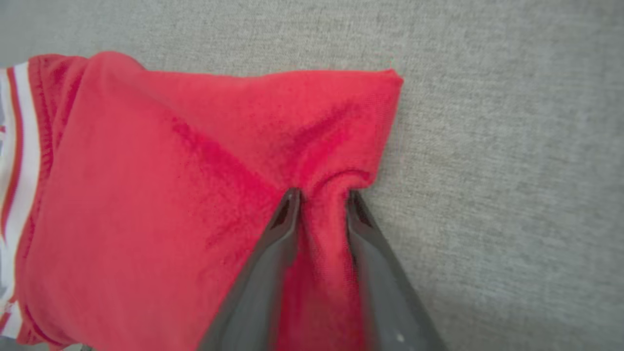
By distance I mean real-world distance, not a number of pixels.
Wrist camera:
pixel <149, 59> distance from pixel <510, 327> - 9 inches
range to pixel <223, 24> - 5 inches
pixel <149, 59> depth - 6 inches
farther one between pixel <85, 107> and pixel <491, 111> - pixel <85, 107>
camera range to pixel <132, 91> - 5 inches
